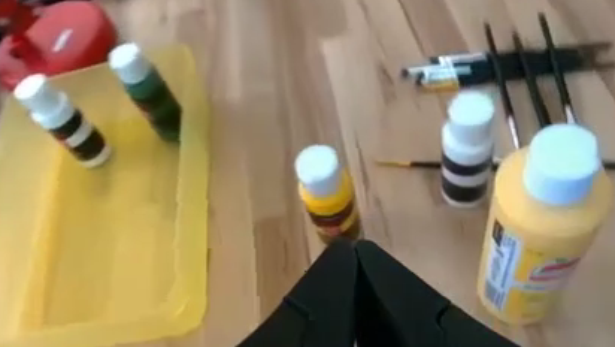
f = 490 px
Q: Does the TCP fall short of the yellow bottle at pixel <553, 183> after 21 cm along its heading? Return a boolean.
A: False
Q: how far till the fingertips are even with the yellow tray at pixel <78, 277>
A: 26.3 cm along the approach axis.
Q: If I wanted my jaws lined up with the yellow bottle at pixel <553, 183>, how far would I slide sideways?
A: Just about 8.7 cm right.
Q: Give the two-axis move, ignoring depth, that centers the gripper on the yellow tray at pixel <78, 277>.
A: The move is 20.9 cm left and 15.8 cm down.
